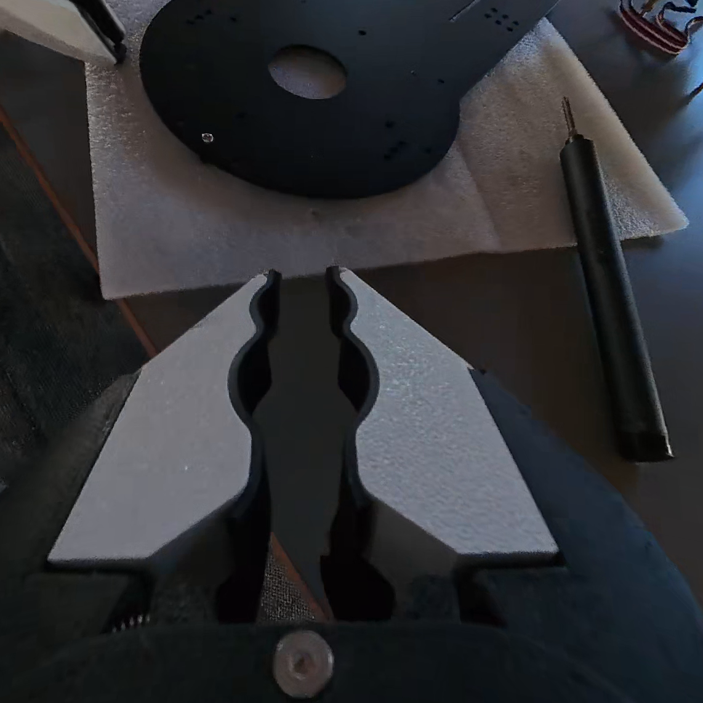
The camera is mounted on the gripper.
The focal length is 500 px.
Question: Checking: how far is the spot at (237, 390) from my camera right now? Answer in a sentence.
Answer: In this image, the depth of the spot at (237, 390) is roughly 9.2 centimeters.

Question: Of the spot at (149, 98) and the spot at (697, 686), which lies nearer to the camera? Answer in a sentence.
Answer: Of the spot at (697, 686) and the spot at (149, 98), the one nearer the lens is the spot at (697, 686).

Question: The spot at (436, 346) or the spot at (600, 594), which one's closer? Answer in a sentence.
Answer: Depth-wise, of the spot at (600, 594) and the spot at (436, 346), the nearer is the spot at (600, 594).

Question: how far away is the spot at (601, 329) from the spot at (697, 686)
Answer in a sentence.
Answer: The real-world distance between the spot at (697, 686) and the spot at (601, 329) is approximately 17.8 centimeters.

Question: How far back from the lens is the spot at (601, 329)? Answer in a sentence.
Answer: The camera is separated from the spot at (601, 329) by 21.6 centimeters.

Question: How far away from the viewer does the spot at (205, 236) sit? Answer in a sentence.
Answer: The camera is separated from the spot at (205, 236) by 19.5 centimeters.

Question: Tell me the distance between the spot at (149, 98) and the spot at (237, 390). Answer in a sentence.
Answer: The distance separating the spot at (149, 98) and the spot at (237, 390) is roughly 18.0 centimeters.

